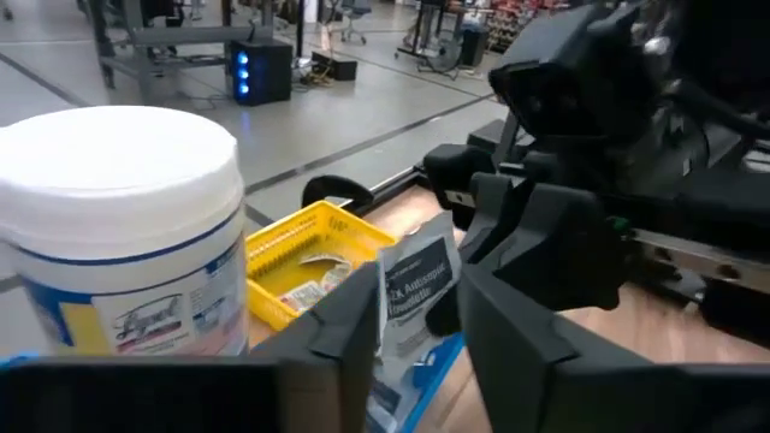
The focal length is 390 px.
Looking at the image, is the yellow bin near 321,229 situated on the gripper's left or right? left
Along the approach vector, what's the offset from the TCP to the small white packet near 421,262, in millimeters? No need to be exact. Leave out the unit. 41
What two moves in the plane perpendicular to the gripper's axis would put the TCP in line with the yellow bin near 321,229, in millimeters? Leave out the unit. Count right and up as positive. [-91, -116]
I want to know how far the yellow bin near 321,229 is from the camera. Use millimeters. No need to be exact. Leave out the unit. 470
